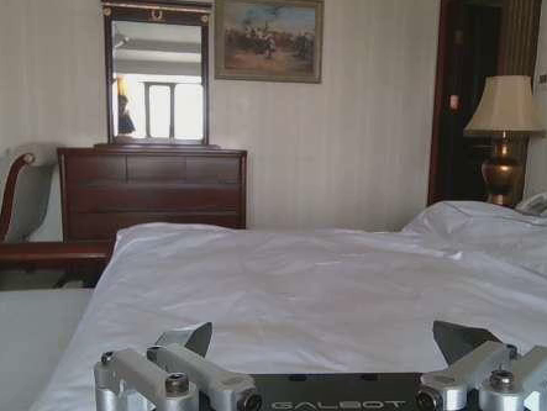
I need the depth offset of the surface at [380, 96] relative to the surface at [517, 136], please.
My estimate is 1.15 metres.
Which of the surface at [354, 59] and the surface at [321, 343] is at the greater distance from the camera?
The surface at [354, 59] is more distant.
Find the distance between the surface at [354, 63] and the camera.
3.74 metres or so.
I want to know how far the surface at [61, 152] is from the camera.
I'd say 3.02 metres.
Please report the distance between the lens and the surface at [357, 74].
Approximately 3.76 metres.
